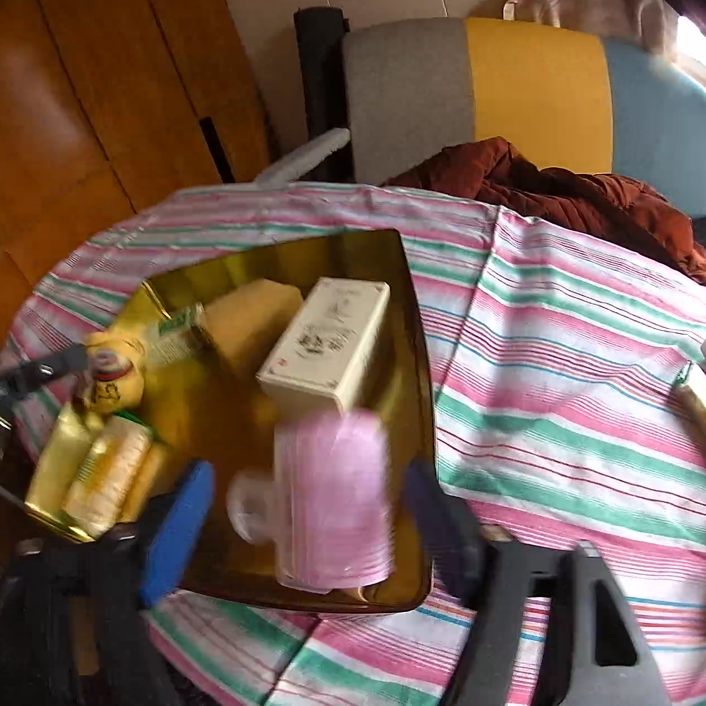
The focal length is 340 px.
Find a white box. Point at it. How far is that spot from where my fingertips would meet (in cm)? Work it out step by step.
Where the fingertips would meet: at (309, 467), depth ≈ 12.9 cm
White box: at (328, 339), depth ≈ 20.4 cm
Forward = object depth - fingertip depth = 20.4 - 12.9 = 7.5 cm
Right of the fingertips ≈ 1.2 cm
Down from the fingertips ≈ -5.6 cm
Total distance = sqrt(forward^2 + right^2 + down^2) = sqrt(7.5^2 + 1.2^2 + (-5.6)^2) = 9.4 cm
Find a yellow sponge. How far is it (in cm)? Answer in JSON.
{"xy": [253, 317], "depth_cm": 24.9}
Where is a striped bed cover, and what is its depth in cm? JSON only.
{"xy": [559, 373], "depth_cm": 20.0}
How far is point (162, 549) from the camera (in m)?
0.072
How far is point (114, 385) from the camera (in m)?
0.244
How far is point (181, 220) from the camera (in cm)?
58.0
